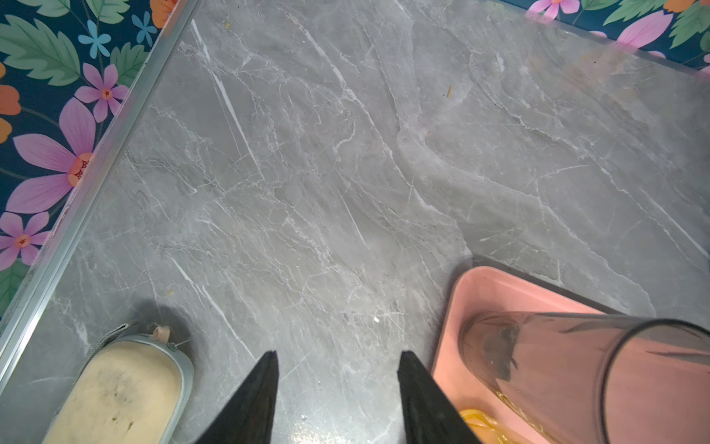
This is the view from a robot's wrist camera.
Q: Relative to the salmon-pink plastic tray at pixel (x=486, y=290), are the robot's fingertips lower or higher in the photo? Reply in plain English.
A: In the photo, the robot's fingertips appear lower than the salmon-pink plastic tray at pixel (x=486, y=290).
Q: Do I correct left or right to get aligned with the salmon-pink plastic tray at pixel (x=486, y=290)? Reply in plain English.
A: Right, no doubt.
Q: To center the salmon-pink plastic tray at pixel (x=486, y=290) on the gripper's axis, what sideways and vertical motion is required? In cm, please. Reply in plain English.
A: It's 14.5 cm to the right and 8.2 cm down in the gripper's frame.
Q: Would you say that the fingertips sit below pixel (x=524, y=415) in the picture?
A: No.
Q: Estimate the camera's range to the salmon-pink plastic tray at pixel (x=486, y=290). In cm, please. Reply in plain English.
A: Roughly 25.1 cm from the viewpoint.
